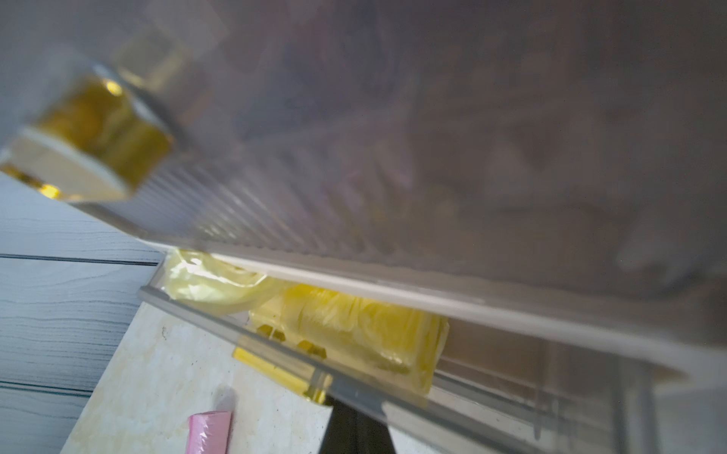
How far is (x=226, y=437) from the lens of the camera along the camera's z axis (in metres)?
0.255

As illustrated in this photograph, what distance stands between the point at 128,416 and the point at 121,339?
175 mm

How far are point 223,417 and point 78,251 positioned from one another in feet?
1.296

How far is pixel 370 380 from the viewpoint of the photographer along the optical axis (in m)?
0.097

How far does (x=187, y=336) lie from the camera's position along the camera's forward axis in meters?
0.360

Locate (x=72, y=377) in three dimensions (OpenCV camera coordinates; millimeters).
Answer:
(-478, 216, 424)

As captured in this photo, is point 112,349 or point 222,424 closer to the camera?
point 222,424

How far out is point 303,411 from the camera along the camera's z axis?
236 mm

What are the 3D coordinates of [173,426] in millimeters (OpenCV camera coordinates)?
(-221, 210, 304)

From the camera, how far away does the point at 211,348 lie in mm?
328

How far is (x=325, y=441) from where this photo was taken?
65mm

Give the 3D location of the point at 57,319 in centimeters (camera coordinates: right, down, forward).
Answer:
(-49.1, 12.3, 41.4)

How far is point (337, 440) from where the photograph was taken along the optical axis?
0.213 feet

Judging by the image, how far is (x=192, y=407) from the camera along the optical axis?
30.2 cm

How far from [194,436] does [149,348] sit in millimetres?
218

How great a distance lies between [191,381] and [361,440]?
352 mm

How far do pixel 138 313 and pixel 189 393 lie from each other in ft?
0.753

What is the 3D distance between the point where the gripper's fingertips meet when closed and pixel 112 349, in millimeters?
589

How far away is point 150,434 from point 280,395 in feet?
0.684

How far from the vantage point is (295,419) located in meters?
0.237

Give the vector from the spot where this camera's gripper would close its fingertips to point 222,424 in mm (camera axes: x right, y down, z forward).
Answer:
(-138, 124, 161)
